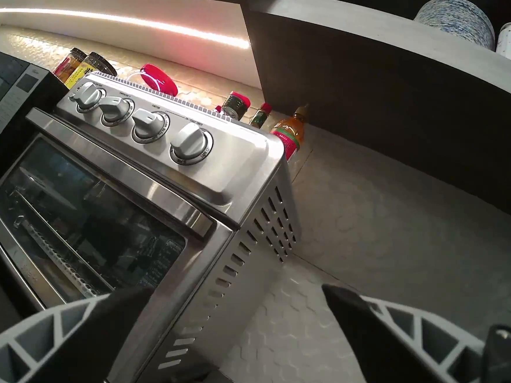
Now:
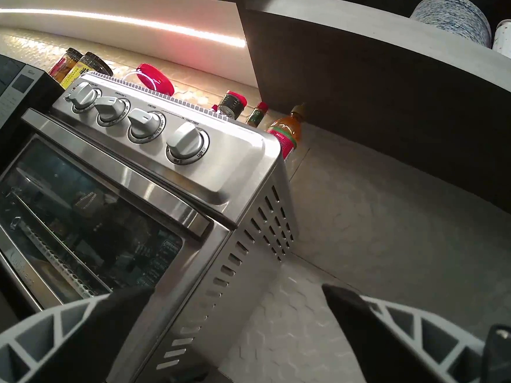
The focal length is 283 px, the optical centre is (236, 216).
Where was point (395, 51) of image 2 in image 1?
[399, 53]
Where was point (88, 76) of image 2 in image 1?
[92, 76]
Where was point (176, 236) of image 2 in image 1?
[179, 236]
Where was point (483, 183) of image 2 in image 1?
[485, 186]
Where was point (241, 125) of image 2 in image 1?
[244, 126]
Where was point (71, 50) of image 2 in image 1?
[75, 50]
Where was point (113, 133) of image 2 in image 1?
[117, 133]
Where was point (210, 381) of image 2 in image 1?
[211, 381]
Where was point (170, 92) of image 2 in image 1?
[174, 93]
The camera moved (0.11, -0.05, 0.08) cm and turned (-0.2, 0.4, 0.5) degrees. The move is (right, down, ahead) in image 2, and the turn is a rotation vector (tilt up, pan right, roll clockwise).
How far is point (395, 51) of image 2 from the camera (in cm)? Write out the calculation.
Same point in image 1: (399, 53)
Lens distortion: too large to triangulate
Depth ≈ 40.1 cm
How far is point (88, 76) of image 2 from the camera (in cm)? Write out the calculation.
Same point in image 1: (92, 76)
Lens distortion: too large to triangulate
Depth ≈ 42.4 cm
